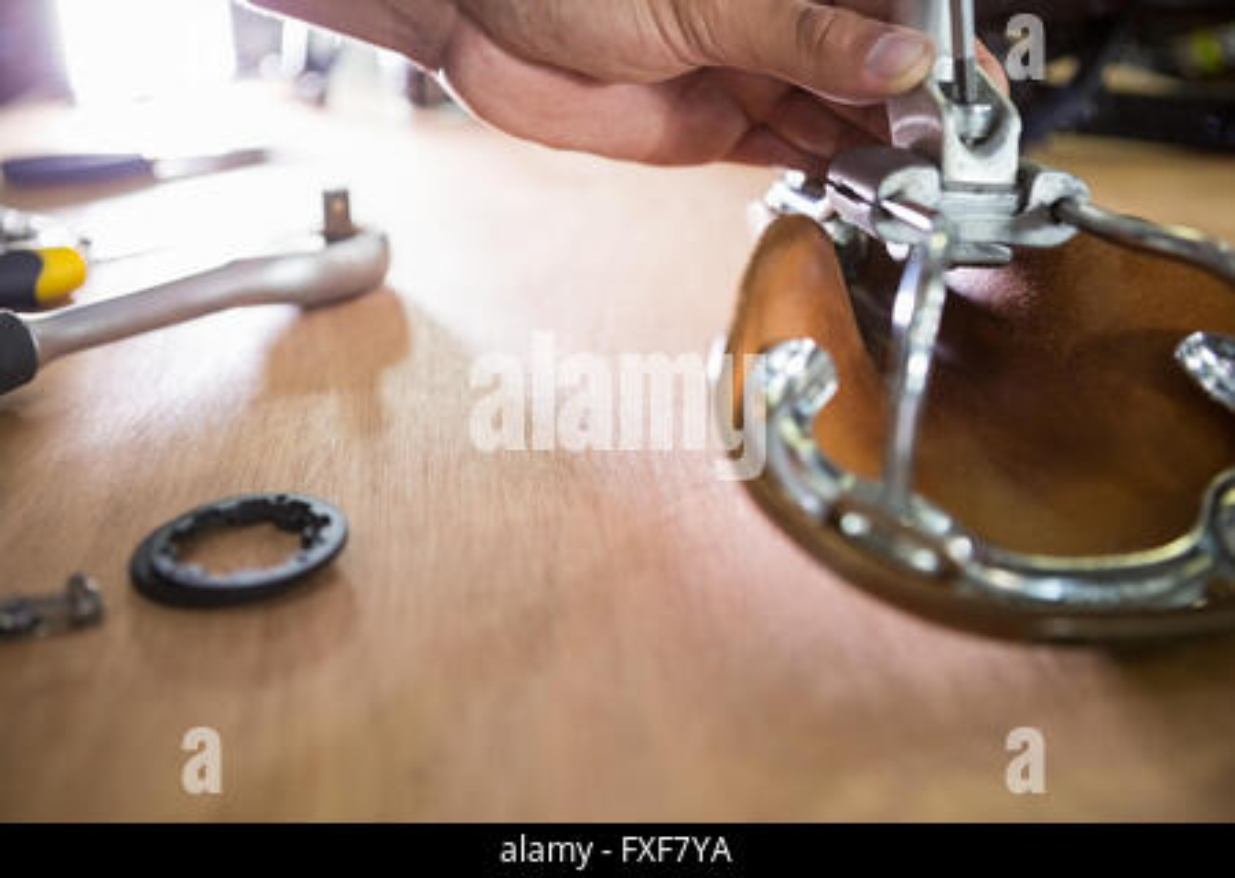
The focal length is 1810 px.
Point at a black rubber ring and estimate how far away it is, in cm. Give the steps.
Pixel: (245, 583)
Opposite edges: (133, 577), (347, 522)
Span in pixels = √((347 − 133)² + (577 − 522)²) = 221 px
Actual span ≈ 4.3 cm
Depth = focal length × actual span ÷ span in pixels = 1810 × 4.3 ÷ 221 = 35.2 cm
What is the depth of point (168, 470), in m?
0.394
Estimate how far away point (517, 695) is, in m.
0.325
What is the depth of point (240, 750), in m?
0.315
